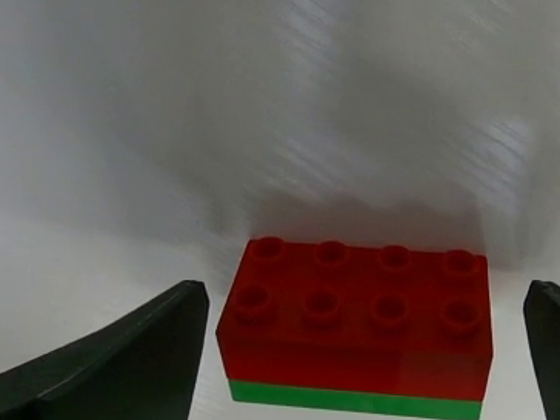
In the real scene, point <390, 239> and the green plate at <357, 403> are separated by 4 cm, point to point.
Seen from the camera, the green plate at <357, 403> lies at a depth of 15 cm.
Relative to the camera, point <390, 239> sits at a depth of 15 cm.
